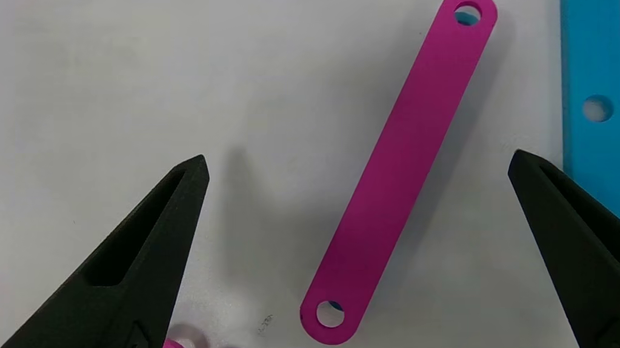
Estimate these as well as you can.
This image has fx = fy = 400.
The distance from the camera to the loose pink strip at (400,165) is 0.129 m.
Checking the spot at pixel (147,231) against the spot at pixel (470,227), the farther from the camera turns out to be the spot at pixel (470,227).
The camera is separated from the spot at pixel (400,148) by 0.130 m.
